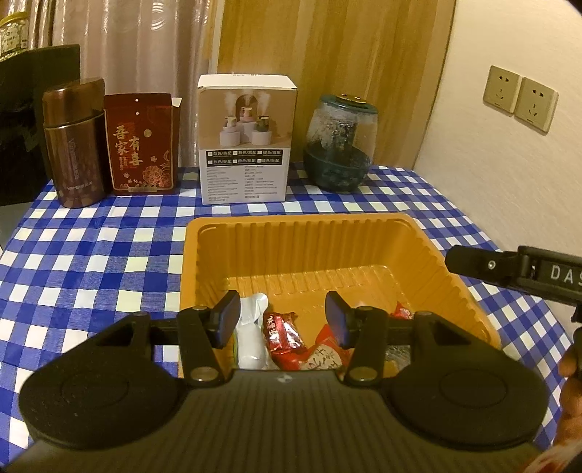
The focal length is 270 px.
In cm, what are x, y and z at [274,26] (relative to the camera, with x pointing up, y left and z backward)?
(35.2, 1.6, -37.2)

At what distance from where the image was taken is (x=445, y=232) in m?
0.437

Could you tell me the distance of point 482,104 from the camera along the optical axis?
41.5 centimetres

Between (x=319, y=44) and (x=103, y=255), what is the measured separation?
0.489 metres

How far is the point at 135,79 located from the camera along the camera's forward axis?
100.8 cm

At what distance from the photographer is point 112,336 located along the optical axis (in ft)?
0.232

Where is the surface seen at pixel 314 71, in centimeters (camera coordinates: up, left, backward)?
(29.5, -5.6, -44.4)

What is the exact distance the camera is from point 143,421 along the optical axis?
0.040m

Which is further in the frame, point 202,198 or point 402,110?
point 402,110

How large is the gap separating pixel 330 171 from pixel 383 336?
397mm

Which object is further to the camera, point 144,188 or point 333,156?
point 333,156

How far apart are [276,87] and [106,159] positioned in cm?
28.8

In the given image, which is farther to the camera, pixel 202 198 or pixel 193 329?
pixel 202 198

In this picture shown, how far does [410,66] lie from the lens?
0.472m

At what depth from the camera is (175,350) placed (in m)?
0.216

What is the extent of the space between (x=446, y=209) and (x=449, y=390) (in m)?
0.564

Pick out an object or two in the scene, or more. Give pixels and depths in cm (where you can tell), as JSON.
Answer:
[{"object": "red foil candy", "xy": [283, 333], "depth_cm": 23.6}, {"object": "brown flask", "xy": [72, 145], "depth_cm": 29.3}, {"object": "white carton", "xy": [247, 141], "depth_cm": 36.1}, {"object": "red gift box", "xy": [140, 145], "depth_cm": 34.8}, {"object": "blue checked tablecloth", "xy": [91, 255], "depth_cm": 28.1}, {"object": "green glass jar", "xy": [340, 145]}]

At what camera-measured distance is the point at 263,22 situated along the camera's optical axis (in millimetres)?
364
